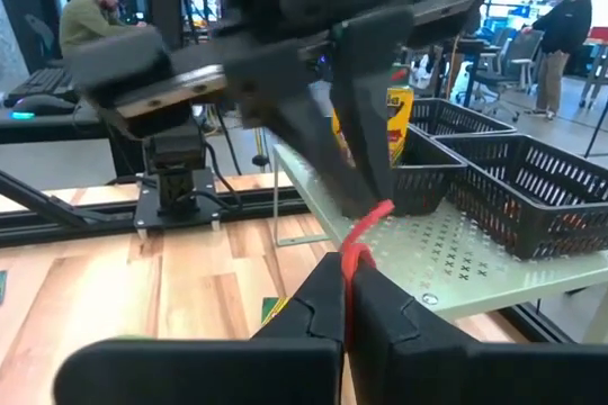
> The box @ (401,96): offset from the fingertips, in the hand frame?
7.3 centimeters to the right, 3.1 centimeters up and 26.2 centimeters forward
